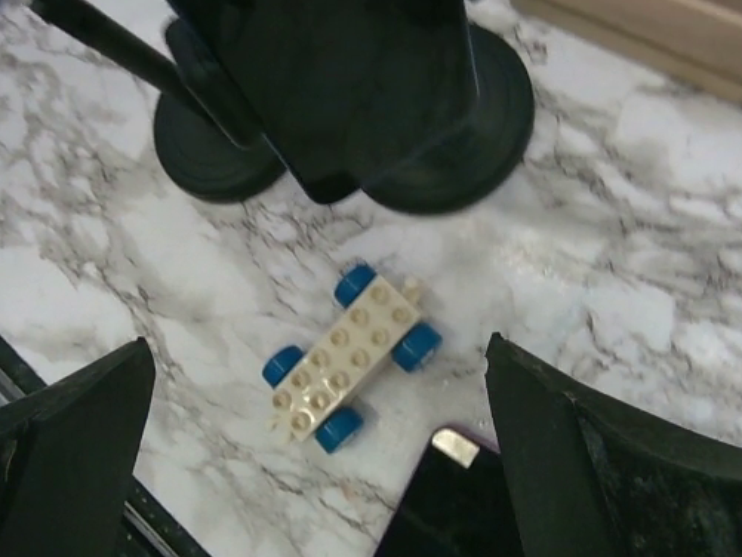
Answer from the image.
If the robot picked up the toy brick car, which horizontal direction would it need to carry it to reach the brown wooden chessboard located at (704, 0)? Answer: Right
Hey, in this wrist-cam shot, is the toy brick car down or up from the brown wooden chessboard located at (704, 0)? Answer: Down
